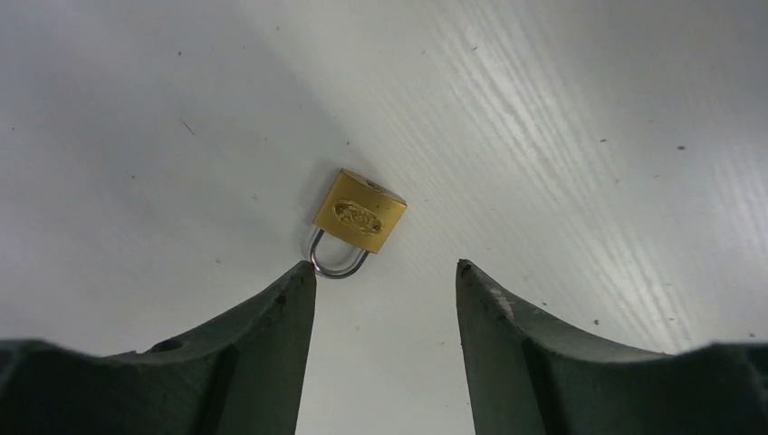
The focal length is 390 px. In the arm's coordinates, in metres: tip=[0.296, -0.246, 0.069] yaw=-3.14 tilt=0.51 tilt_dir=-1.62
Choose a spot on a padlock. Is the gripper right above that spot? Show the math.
Padlock: pixel (360, 210)
Spot straight below the gripper: (383, 220)
Gap right in the image ≈ -0.010 m
Gap up in the image ≈ 0.006 m
Image right, in the arm's axes = (cos(yaw), sin(yaw)) = (cos(-3.14), sin(-3.14)) = (-1.000, -0.002)
Image up, in the arm's axes = (-sin(yaw), cos(yaw)) = (0.002, -1.000)
Move = gap right * image right + gap up * image up = -0.010 * (-1.000, -0.002) + 0.006 * (0.002, -1.000) = (0.010, -0.006) m
New position = tip + move = (0.296, -0.246) + (0.010, -0.006) = (0.306, -0.252) m
Length of the move = sqrt(0.010^2 + (-0.006)^2) = 0.012 m
Lined up (within 0.02 m)? 0.012 < 0.02, so yes
